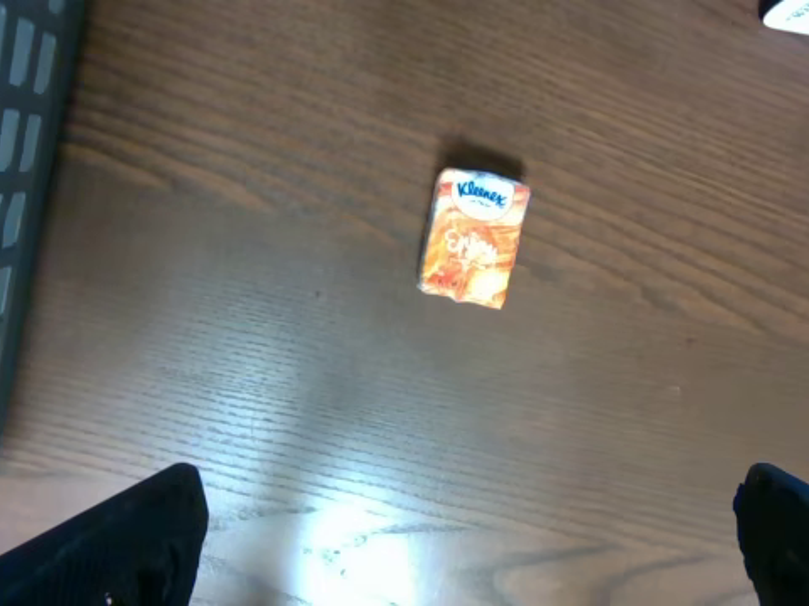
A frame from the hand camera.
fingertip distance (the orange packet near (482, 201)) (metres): 0.235
